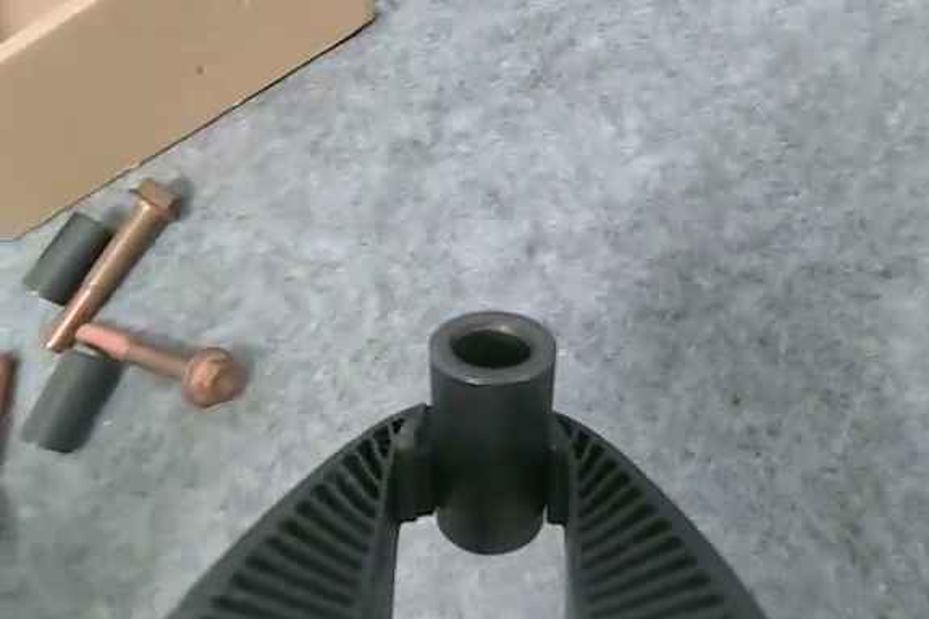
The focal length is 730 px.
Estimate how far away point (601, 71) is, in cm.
26.2
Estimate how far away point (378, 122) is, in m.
0.281
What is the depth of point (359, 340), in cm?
25.1
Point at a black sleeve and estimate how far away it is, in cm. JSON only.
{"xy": [490, 383], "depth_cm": 10.6}
